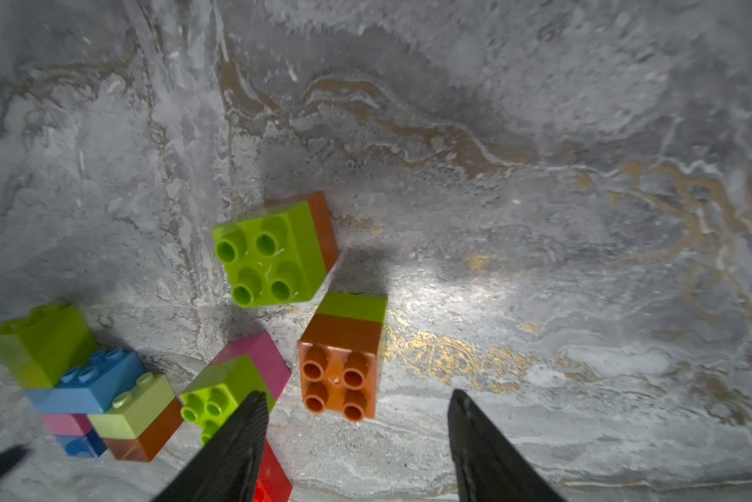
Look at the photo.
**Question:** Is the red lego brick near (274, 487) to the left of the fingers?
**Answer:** Yep.

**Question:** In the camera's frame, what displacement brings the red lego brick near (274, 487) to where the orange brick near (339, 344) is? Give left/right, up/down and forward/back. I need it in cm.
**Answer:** 4.9 centimeters right, then 11.7 centimeters up, then 8.2 centimeters back.

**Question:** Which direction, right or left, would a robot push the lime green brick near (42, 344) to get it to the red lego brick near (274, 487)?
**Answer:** Right.

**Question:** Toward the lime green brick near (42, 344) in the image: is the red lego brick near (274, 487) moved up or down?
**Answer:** Up.

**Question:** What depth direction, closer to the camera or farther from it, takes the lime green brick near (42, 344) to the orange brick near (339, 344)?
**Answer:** Closer.

